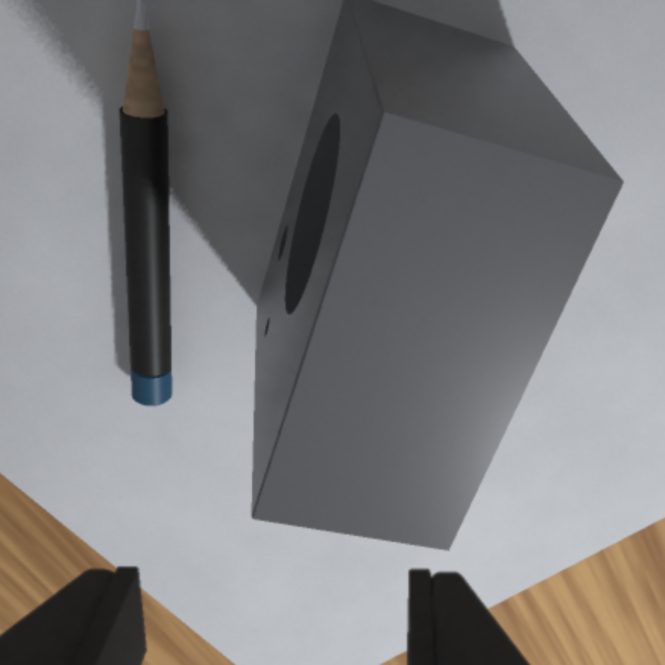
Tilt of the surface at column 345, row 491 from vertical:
90 degrees
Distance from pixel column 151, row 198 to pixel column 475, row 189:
0.121 meters
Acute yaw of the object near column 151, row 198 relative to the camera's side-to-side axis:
85 degrees
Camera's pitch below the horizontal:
59 degrees
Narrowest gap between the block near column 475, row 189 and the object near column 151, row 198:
0.026 meters
